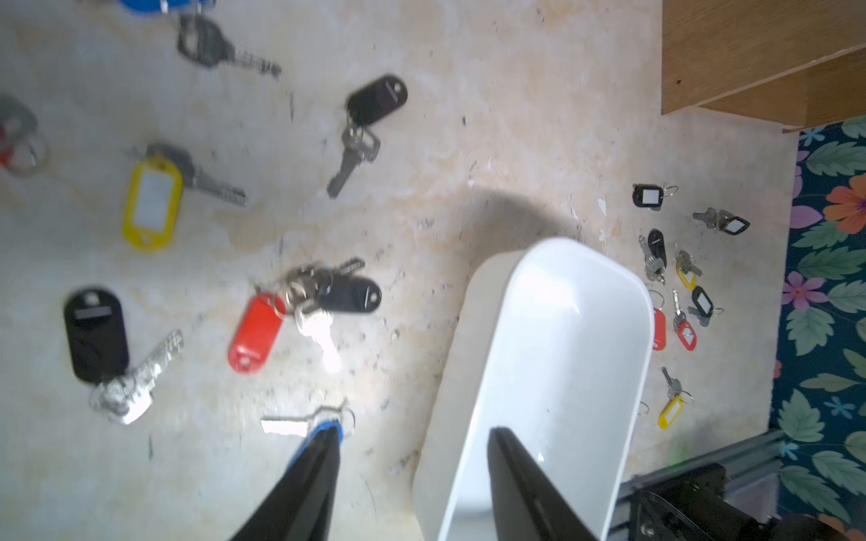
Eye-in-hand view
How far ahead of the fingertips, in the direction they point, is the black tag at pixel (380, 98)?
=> Approx. 18.1 cm.
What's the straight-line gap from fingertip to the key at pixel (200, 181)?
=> Approx. 18.3 cm.
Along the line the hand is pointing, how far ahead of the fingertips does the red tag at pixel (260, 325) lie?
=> Approx. 9.4 cm.
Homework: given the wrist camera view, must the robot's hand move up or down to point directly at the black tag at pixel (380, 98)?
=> Up.
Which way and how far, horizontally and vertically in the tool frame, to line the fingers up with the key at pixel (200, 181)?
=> Left by 13.0 cm and up by 5.2 cm.
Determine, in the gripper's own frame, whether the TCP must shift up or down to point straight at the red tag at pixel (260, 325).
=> Down.
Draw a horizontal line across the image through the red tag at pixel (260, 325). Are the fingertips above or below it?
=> Below.
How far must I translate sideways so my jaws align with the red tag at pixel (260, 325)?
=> Left by 10.3 cm.
